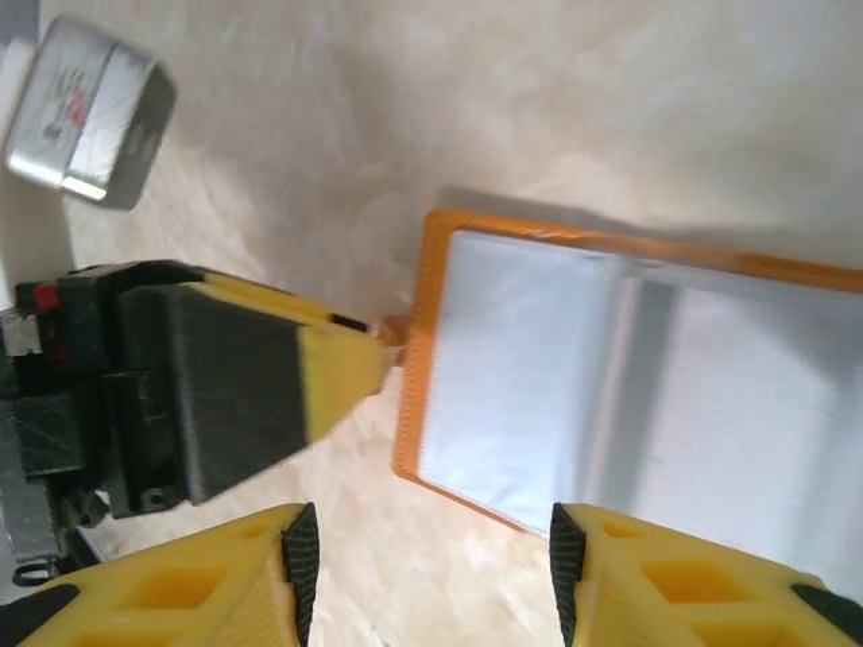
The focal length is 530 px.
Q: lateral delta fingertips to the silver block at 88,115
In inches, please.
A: left by 3.5
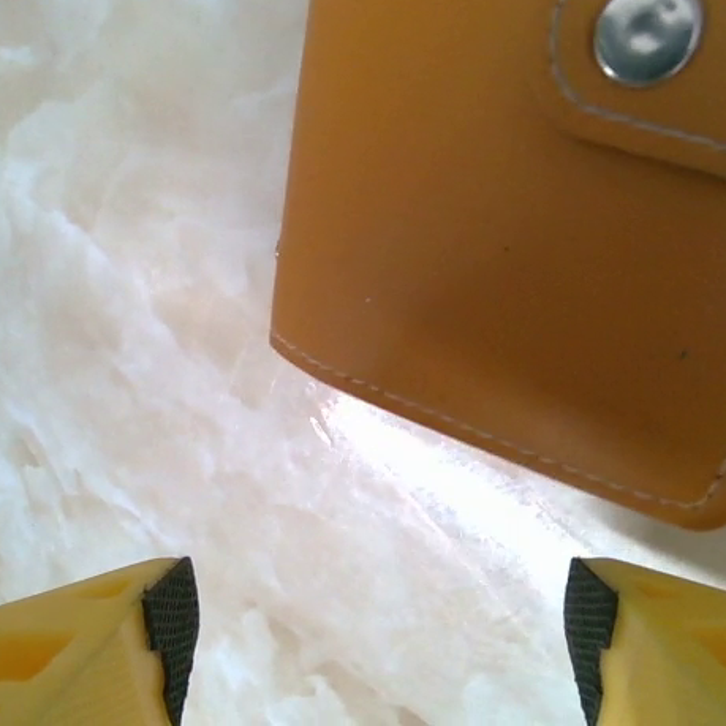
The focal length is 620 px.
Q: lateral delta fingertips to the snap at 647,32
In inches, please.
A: right by 1.0
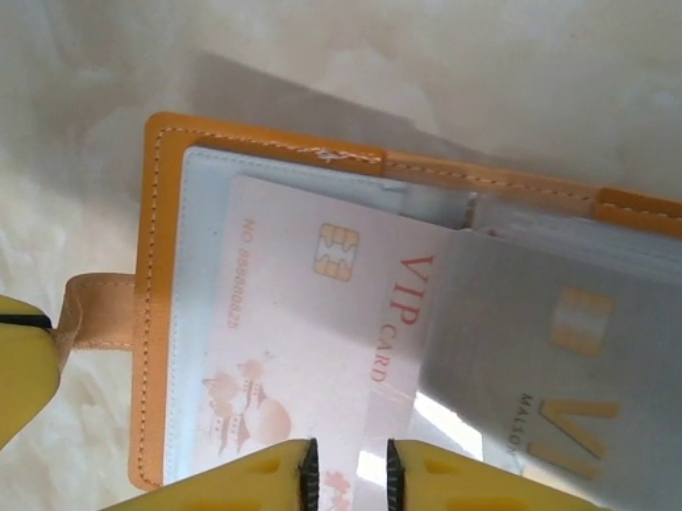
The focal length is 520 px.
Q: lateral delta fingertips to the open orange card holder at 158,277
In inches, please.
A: left by 1.9
